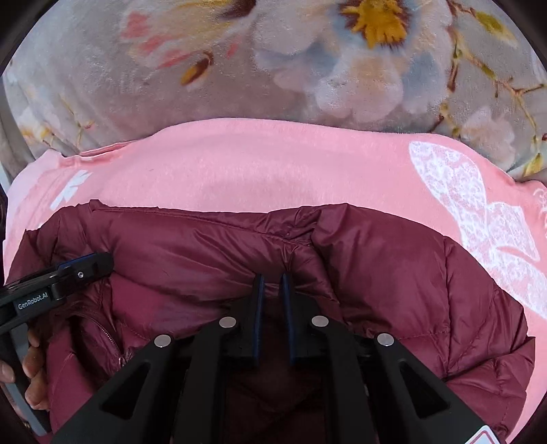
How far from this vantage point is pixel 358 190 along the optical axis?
0.158 metres

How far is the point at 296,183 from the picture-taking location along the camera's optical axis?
161mm

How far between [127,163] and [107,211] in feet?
0.382

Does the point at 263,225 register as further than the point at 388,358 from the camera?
Yes

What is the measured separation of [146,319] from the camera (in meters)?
0.096

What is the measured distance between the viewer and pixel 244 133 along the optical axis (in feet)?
0.710

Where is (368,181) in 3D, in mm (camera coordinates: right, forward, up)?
(80, 166, 40)

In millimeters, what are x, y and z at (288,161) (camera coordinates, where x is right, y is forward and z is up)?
(12, 179, 59)

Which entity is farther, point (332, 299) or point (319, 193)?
point (319, 193)

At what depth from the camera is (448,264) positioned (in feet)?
0.309

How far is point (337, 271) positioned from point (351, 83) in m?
0.198

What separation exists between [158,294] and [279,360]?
0.077m

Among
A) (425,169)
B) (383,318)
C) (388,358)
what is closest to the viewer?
(388,358)

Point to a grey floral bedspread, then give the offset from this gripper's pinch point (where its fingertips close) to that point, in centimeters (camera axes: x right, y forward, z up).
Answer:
(273, 67), offset (-0.2, 4.5, 20.5)

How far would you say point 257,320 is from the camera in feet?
0.256

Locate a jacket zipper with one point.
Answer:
[112,344]

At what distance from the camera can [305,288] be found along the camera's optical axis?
0.348 ft

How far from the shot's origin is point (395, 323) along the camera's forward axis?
0.264 ft

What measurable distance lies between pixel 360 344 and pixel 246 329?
4.3 cm
